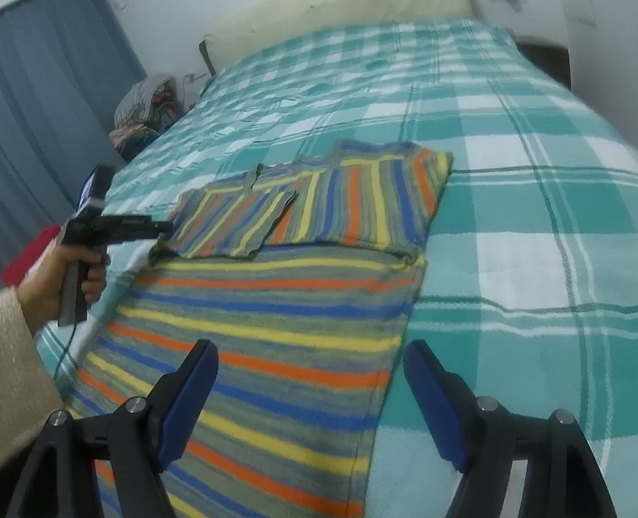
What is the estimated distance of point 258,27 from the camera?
1.35m

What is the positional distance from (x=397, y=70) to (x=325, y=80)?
0.30 m

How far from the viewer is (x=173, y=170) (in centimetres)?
72.2

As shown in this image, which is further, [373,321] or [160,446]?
[373,321]

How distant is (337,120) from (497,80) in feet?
1.22

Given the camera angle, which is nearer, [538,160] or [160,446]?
[160,446]

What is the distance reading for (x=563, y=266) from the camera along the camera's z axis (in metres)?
0.17

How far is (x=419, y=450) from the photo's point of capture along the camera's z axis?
135 mm

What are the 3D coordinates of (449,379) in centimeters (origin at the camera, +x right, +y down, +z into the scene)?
(4.3, 4.0, 8.6)

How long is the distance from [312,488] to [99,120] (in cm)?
256.0

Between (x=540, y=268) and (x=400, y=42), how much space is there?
1276 mm

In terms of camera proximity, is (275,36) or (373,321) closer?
(373,321)

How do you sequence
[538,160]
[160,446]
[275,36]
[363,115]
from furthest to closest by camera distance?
[275,36] > [363,115] > [538,160] > [160,446]

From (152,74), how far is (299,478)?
9.237 feet

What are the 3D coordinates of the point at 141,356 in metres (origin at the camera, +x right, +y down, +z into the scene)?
(-0.189, 0.104, 0.263)

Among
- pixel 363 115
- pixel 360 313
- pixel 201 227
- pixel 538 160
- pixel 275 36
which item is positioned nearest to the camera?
pixel 360 313

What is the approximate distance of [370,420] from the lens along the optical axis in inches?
6.16

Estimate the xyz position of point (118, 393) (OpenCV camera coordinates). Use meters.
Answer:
(-0.210, 0.141, 0.235)

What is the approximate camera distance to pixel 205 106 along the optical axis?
148.1 centimetres

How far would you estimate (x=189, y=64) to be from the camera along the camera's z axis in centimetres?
179.2

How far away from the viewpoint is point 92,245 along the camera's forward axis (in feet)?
0.96

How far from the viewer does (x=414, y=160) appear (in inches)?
12.75
